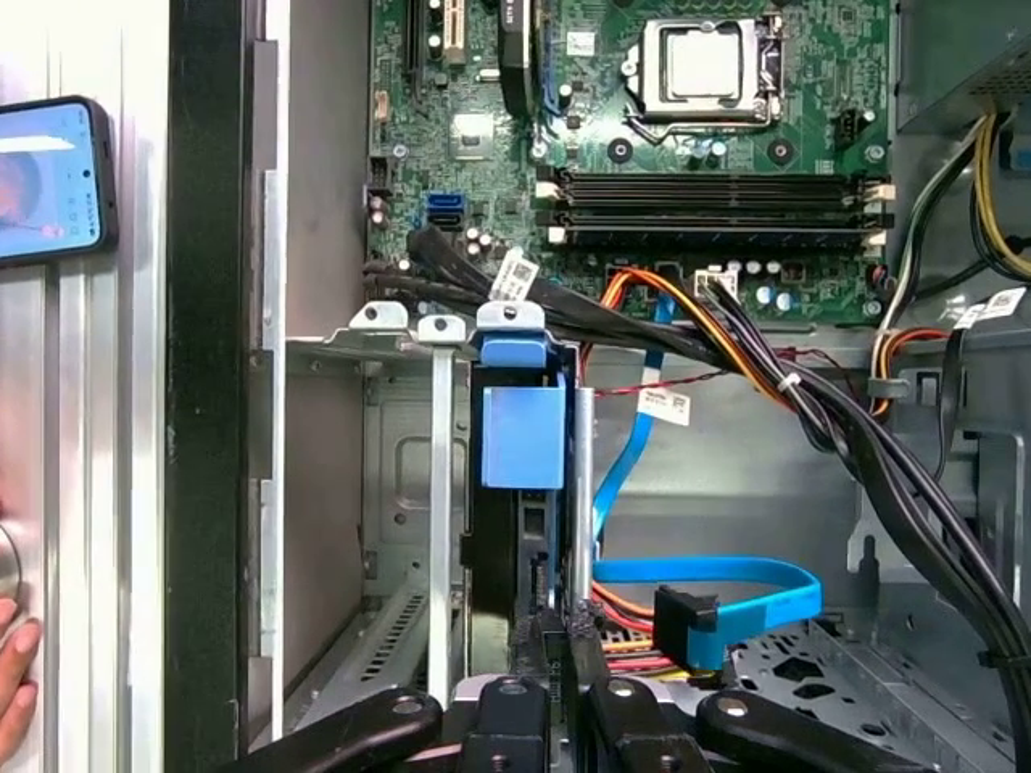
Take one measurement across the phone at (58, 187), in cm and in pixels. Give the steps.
Real size: about 7.7 cm
Edges: (58, 99), (58, 253)
Size in the image = 253 - 99 = 154 px
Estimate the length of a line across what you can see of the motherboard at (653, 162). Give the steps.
Real size: about 24.2 cm
Edges: (369, 162), (890, 162)
Size in the image = 890 - 369 = 521 px
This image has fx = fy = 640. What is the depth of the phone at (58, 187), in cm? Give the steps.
Depth = focal length * real size / size in the image = 640 * 7.7 / 154 = 32.0 cm
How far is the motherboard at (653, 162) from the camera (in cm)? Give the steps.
Depth = focal length * real size / size in the image = 640 * 24.2 / 521 = 29.7 cm
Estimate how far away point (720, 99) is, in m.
0.293
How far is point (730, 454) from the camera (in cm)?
31.7
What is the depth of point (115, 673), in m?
0.335
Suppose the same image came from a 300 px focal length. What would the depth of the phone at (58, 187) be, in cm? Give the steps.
Depth = focal length * real size / size in the image = 300 * 7.7 / 154 = 15.0 cm
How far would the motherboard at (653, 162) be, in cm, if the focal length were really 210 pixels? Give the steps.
Depth = focal length * real size / size in the image = 210 * 24.2 / 521 = 9.8 cm
